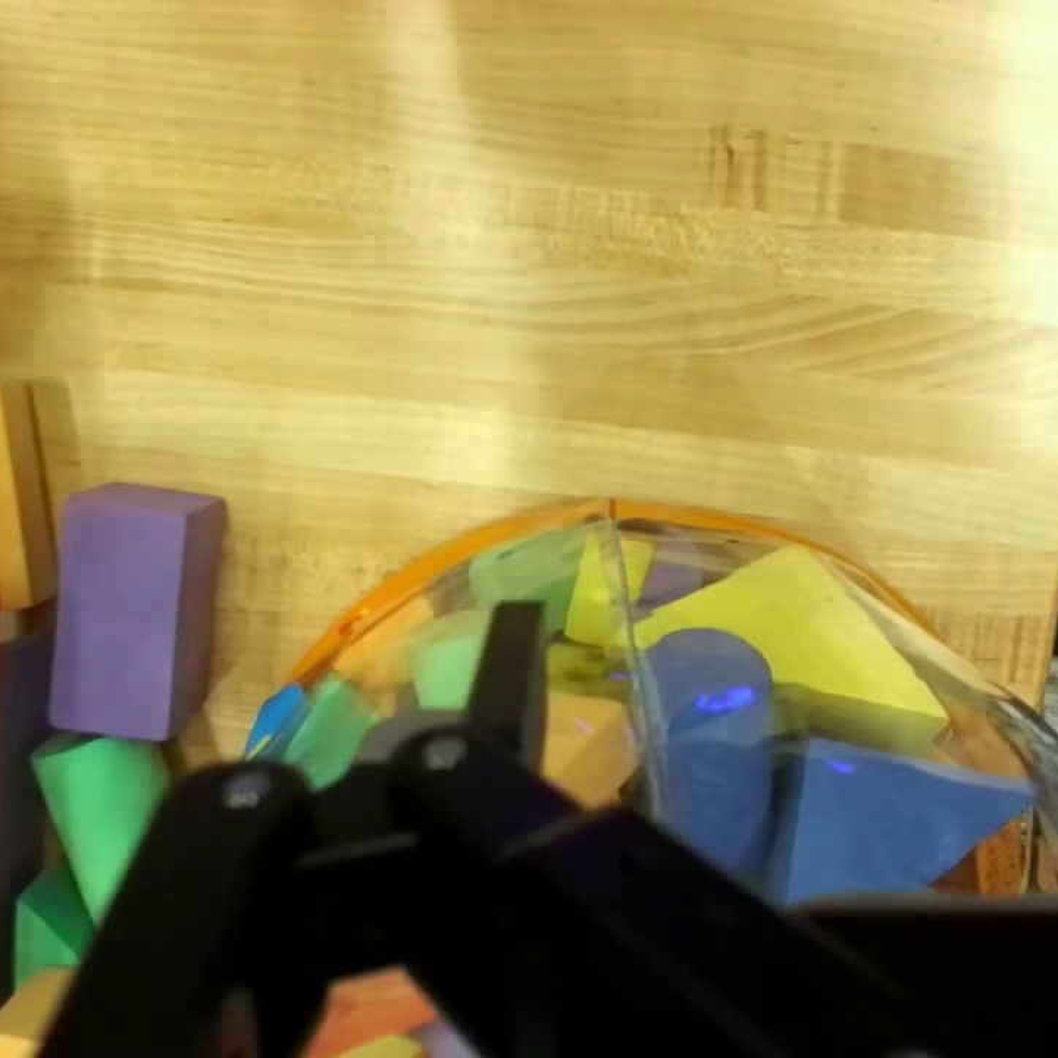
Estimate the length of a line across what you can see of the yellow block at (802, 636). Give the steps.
Real size ≈ 7.8 cm
Opposite edges: (702, 589), (936, 698)
Apparent size = √((936 − 702)² + (698 − 589)²) = 258 px
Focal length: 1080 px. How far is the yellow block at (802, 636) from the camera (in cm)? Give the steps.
Distance = focal length × real size ÷ apparent size = 1080 × 7.8 ÷ 258 = 32.7 cm
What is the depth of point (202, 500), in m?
0.364
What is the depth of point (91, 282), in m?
0.365
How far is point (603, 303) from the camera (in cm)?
37.7
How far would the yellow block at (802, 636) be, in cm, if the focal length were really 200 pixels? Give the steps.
Distance = focal length × real size ÷ apparent size = 200 × 7.8 ÷ 258 = 6.0 cm
